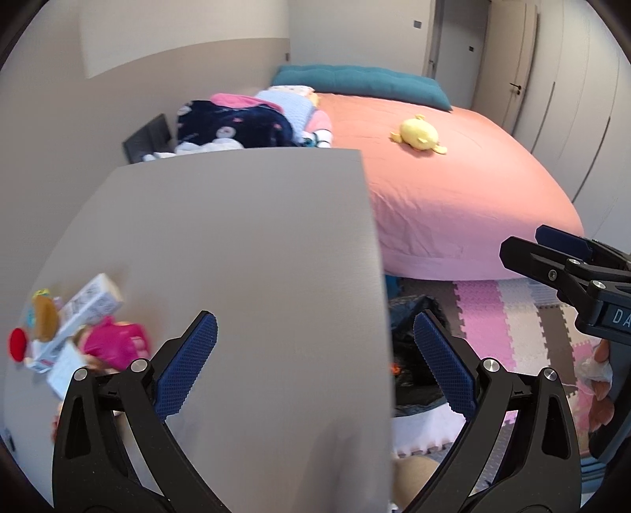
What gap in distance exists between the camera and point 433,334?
0.088 metres

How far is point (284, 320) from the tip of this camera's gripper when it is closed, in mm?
52

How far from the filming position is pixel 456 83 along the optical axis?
2.632 meters

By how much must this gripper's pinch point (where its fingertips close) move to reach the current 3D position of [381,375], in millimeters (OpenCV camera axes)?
(44, 49, 16)

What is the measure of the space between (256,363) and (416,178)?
0.834 m

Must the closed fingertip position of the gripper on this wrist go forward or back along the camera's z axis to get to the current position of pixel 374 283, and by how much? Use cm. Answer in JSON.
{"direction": "forward", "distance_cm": 6.5}

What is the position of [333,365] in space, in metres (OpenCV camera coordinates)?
(0.011, 0.077, 0.152)

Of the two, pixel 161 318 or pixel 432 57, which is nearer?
pixel 161 318

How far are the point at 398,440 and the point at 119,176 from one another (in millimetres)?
1079

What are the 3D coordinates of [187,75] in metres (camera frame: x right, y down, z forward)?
(-0.398, -0.540, 0.520)

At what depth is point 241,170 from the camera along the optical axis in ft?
1.008

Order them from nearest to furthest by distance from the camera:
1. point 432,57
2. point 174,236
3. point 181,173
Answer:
point 174,236 → point 181,173 → point 432,57

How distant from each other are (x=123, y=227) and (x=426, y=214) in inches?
32.08

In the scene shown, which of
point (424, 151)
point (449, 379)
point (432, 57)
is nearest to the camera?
point (449, 379)

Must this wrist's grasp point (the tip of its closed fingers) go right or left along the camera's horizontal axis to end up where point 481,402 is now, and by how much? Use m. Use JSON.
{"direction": "right", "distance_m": 0.048}

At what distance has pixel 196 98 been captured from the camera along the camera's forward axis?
611 millimetres

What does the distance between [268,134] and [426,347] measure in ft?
1.702

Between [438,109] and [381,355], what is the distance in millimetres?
1969

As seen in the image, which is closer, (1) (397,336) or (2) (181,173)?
(2) (181,173)

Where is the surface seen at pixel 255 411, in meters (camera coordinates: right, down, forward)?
(-0.040, 0.103, 0.130)

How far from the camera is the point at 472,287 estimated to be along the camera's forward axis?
3.340 ft

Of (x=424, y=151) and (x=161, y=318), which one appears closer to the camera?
(x=161, y=318)

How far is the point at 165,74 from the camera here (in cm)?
41.9

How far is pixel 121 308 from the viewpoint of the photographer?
170 millimetres

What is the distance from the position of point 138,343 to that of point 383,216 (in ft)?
2.467

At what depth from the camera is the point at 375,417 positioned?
0.419ft

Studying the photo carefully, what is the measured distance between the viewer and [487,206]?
29.49 inches
